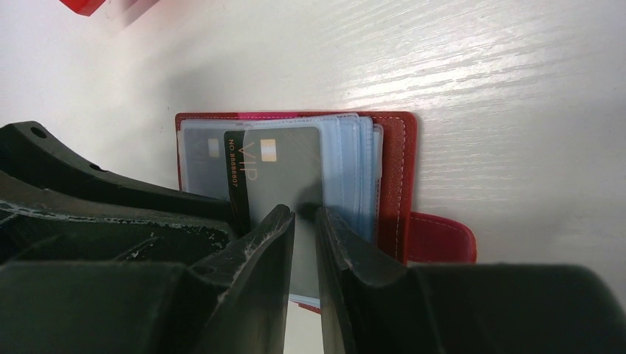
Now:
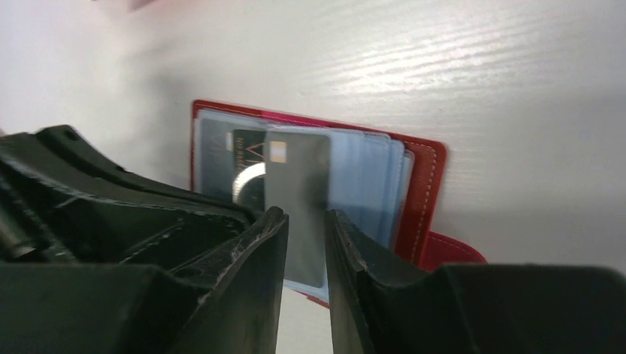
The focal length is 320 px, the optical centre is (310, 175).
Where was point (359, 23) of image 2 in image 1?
[321, 1]
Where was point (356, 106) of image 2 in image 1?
[325, 86]
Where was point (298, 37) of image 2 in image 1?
[267, 26]
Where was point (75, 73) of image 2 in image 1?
[80, 93]
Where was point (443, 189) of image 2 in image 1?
[419, 163]
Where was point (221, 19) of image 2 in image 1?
[198, 21]
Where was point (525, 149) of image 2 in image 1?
[500, 106]
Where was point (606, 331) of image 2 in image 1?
on the gripper
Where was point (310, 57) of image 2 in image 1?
[279, 43]
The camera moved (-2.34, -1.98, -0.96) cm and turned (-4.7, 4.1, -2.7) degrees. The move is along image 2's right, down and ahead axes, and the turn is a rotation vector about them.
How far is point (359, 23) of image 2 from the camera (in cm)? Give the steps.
Match in image 1: (321, 1)
Lens distortion: small
Corrected for the turn = (321, 1) rotated by (4.7, -4.1, 2.7) degrees = (307, -34)
Parallax in y = -34 − 23 = -57 px
Pixels from centre = -34 − 175 = -209 px
Depth = (focal length × move down − pixels from centre × move ahead) / parallax = (320 × (-1.98) − (-209) × (-0.96)) / (-57) = (-633.6 − 200.64) / (-57) = -834.24 / (-57) = 14.6 cm
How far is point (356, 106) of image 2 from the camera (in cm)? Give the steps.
Match in image 1: (325, 86)
Lens distortion: small
Corrected for the turn = (325, 86) rotated by (4.7, -4.1, 2.7) degrees = (307, 57)
Parallax in x = 307 − 356 = -49 px
Pixels from centre = 307 − 310 = -3 px
Depth = (focal length × move right − pixels from centre × move ahead) / parallax = (320 × (-2.34) − (-3) × (-0.96)) / (-49) = (-748.8 − 2.88) / (-49) = -751.68 / (-49) = 15.3 cm
